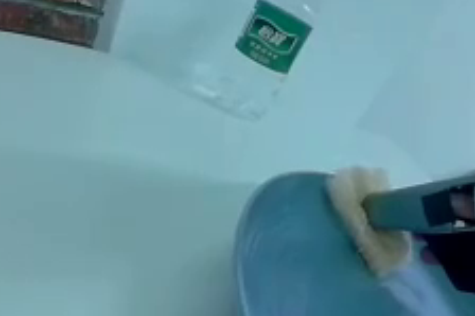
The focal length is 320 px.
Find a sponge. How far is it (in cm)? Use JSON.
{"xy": [359, 221], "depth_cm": 22.6}
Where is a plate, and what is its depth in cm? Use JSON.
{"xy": [325, 291], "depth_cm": 18.9}
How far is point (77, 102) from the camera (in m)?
0.219
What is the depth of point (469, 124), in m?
1.136
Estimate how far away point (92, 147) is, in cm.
19.5
